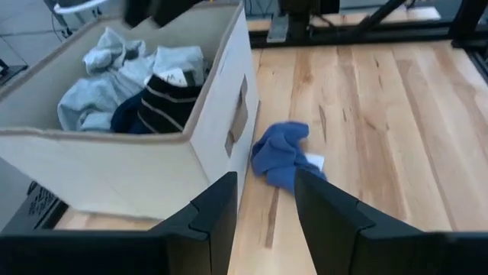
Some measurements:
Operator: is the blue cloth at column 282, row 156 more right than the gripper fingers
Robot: Yes.
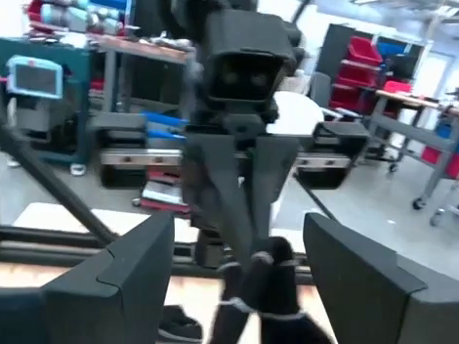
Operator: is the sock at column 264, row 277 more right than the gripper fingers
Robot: Yes.
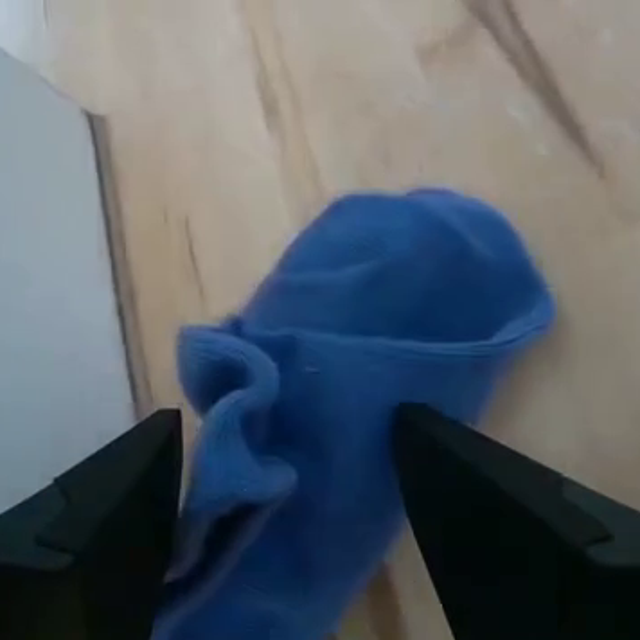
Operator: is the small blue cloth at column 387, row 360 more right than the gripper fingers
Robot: Yes.
